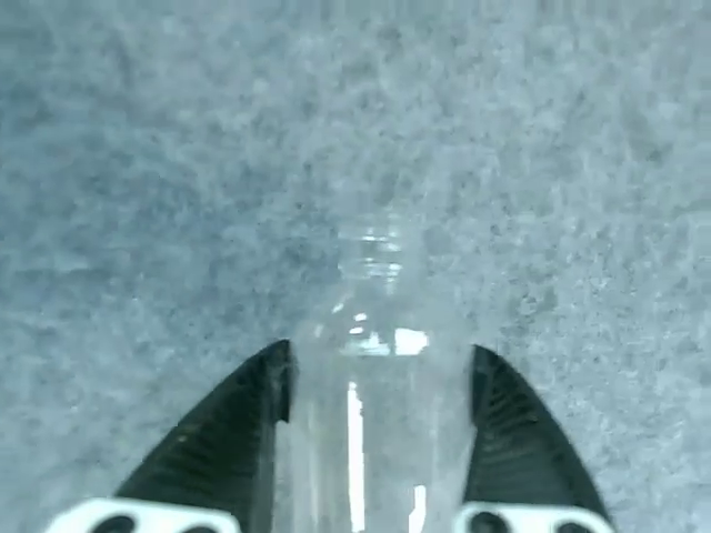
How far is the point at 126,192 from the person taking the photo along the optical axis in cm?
13.1

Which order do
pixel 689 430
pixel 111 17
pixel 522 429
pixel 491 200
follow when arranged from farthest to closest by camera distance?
pixel 689 430, pixel 491 200, pixel 111 17, pixel 522 429

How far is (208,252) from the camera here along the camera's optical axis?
13.7 cm

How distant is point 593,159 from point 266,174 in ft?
0.327

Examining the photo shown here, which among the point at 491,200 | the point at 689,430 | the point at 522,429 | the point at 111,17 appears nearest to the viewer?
the point at 522,429

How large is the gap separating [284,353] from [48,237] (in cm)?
6.9

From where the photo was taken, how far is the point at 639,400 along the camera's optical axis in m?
0.173

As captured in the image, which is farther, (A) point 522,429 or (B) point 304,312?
(B) point 304,312

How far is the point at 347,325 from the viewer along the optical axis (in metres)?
0.139

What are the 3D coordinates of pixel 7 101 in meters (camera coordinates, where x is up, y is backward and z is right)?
(0.041, -0.123, -0.089)

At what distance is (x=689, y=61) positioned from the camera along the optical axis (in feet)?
0.518

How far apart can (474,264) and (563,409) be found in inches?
2.35

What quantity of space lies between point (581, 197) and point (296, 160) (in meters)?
0.089

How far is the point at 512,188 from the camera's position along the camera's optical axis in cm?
15.2

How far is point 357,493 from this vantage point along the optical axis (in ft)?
0.487

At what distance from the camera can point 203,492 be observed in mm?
80

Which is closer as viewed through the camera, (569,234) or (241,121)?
(241,121)

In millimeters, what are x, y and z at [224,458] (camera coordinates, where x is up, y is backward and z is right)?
(-34, -88, -25)

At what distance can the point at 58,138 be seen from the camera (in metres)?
0.126

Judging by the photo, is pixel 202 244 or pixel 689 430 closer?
pixel 202 244

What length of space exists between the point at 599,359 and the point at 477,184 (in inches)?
2.87

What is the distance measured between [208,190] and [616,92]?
0.125 m

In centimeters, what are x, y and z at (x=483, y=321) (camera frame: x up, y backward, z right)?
(-1.7, -15.6, 3.6)
